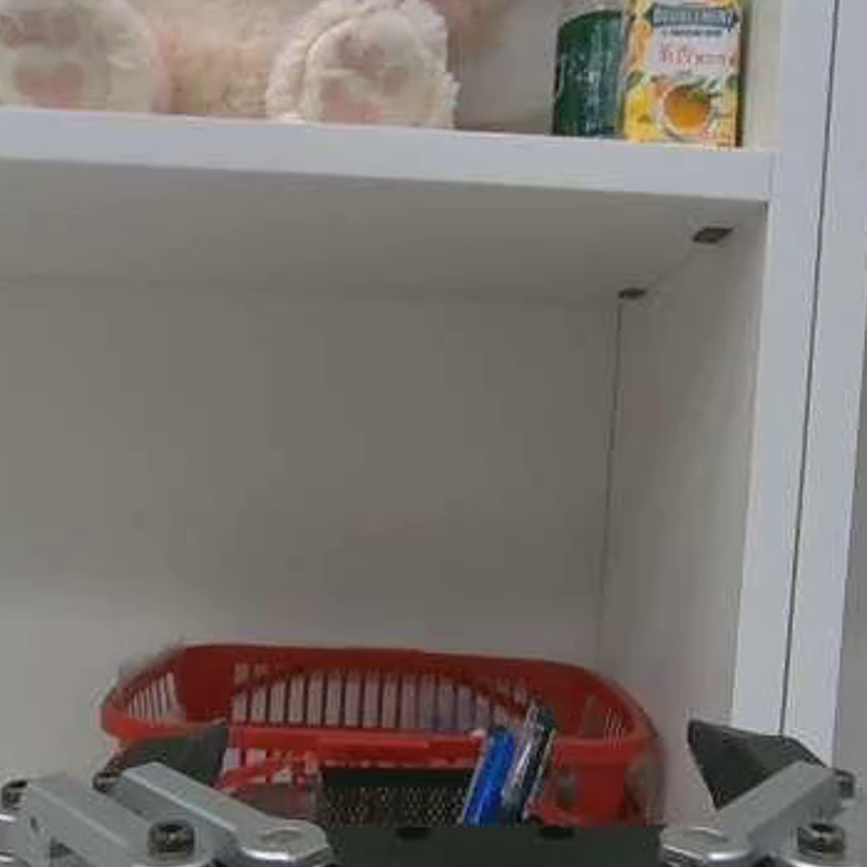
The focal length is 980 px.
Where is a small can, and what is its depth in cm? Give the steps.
Position in the image: (681, 1)
Opposite edges: (624, 51), (741, 55)
Apparent size = √((741 - 624)² + (55 - 51)²) = 117 px
Actual size ≈ 4.3 cm
Distance = focal length · actual size / apparent size = 980 · 4.3 / 117 = 36.0 cm
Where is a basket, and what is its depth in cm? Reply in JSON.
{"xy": [306, 709], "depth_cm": 57.5}
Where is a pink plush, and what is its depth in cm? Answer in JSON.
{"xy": [207, 13], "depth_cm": 41.6}
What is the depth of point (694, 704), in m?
0.395
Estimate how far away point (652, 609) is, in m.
0.467
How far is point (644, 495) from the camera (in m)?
0.496
